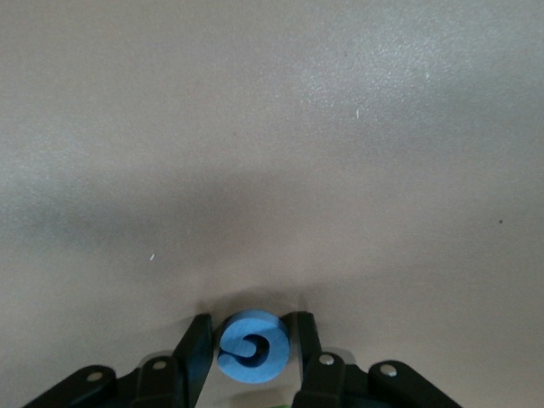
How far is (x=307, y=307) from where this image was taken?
0.515 feet

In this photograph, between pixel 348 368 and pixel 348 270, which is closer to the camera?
pixel 348 368

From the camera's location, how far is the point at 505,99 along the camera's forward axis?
0.145 m

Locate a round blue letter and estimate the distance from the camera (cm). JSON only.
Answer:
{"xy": [254, 350], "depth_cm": 15.1}

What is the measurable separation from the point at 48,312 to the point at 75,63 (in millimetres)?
107

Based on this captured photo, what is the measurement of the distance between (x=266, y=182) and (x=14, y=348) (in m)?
0.135

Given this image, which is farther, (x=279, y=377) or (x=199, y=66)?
(x=279, y=377)

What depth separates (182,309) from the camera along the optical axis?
0.509 feet

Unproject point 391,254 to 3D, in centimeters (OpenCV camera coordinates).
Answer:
(5.3, 2.2, 15.4)

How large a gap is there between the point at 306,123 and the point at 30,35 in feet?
0.371

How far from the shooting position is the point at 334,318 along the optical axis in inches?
6.23

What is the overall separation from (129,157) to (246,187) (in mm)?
50

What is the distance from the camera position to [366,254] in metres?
0.154

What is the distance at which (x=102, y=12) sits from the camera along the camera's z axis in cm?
13.4

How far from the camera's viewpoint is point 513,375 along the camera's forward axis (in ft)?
0.546

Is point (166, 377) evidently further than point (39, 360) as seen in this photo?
No

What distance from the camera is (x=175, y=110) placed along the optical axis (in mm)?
141

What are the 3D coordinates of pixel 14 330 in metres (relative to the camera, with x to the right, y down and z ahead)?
(-0.114, 0.056, 0.154)
